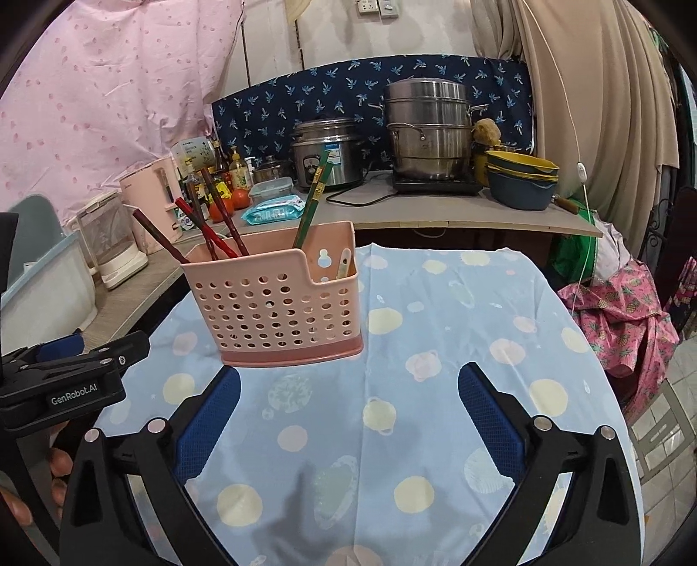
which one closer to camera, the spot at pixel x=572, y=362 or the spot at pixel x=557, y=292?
spot at pixel x=572, y=362
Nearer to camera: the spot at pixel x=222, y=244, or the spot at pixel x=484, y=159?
spot at pixel x=222, y=244
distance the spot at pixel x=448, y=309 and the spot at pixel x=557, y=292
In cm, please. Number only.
60.5
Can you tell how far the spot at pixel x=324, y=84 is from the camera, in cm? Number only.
86.8
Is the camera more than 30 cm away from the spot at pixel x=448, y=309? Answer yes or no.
yes
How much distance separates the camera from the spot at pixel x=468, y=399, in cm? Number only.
9.8
